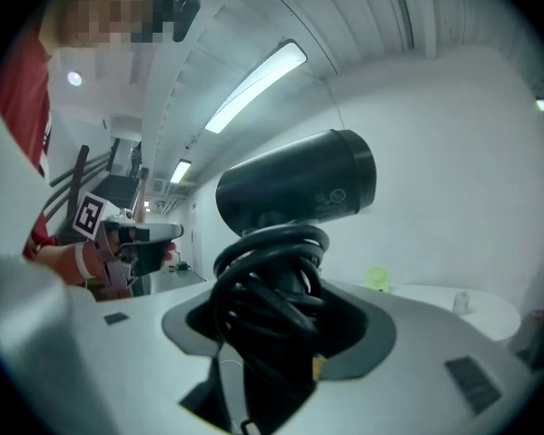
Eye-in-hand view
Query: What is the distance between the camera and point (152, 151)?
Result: around 183.3 centimeters
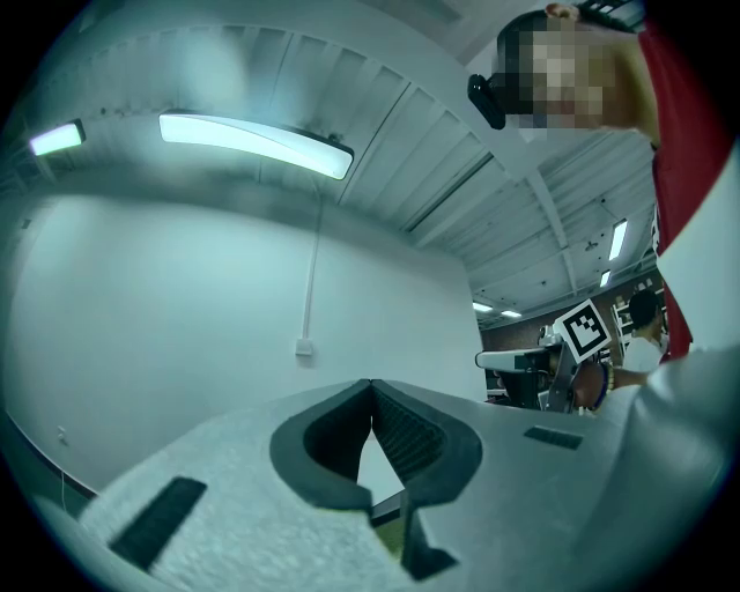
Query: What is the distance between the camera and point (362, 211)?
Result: around 163.8 centimeters
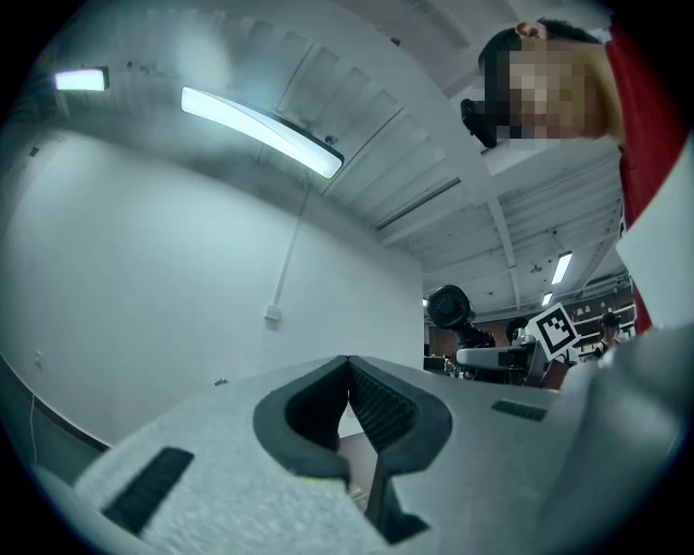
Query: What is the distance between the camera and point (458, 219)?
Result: around 169.6 centimeters
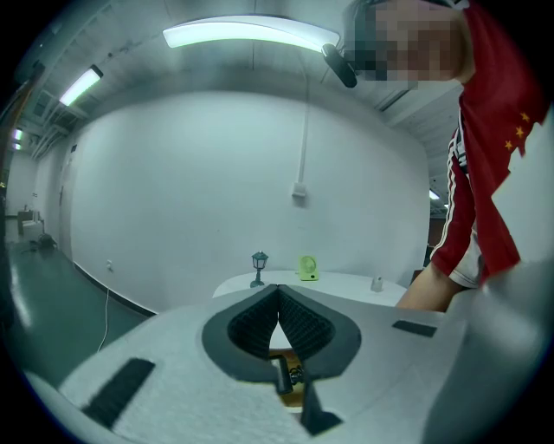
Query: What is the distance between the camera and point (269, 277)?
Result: around 76.6 centimeters
